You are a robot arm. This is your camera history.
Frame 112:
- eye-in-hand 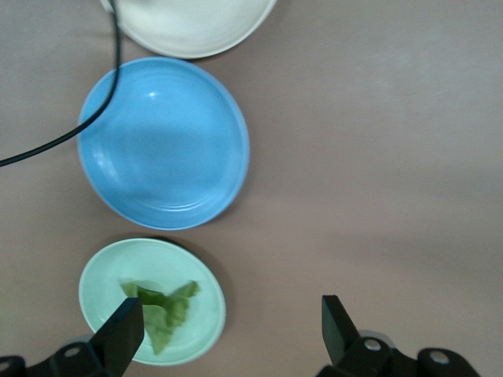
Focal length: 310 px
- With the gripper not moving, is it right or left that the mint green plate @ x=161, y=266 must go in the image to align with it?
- Right
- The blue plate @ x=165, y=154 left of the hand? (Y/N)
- Y
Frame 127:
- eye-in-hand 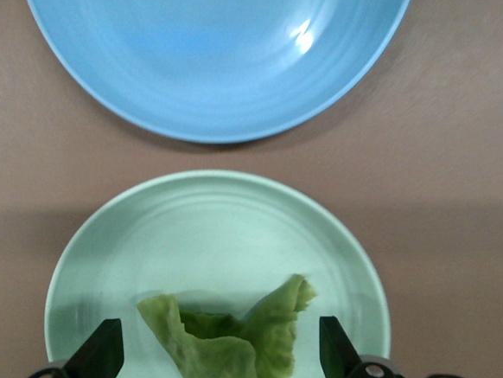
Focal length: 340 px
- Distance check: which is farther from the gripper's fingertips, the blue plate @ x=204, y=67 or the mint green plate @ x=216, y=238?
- The blue plate
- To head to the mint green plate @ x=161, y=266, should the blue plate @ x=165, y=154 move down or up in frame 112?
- Down
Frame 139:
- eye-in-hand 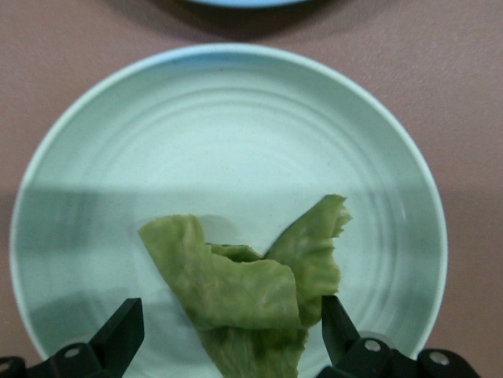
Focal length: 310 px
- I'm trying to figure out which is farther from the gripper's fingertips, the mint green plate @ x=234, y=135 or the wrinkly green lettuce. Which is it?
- The mint green plate
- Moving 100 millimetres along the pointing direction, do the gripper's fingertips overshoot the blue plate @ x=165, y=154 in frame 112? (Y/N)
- N
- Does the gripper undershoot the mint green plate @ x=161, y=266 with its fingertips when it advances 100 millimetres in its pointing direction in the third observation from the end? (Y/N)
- Y
